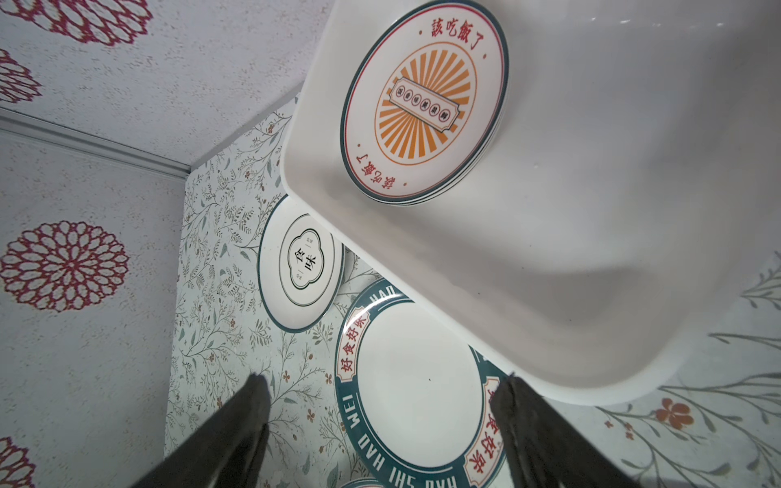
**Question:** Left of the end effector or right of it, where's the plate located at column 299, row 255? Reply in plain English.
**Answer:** The plate located at column 299, row 255? left.

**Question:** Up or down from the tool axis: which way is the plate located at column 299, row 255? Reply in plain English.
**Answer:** Shift down.

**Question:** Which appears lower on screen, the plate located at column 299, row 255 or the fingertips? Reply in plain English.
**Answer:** In the photo, the fingertips appear lower than the plate located at column 299, row 255.

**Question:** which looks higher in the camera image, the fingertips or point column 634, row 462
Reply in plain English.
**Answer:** The fingertips are higher in the camera image.

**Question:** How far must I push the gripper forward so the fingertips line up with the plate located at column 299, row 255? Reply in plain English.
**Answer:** Close to 27.2 cm.

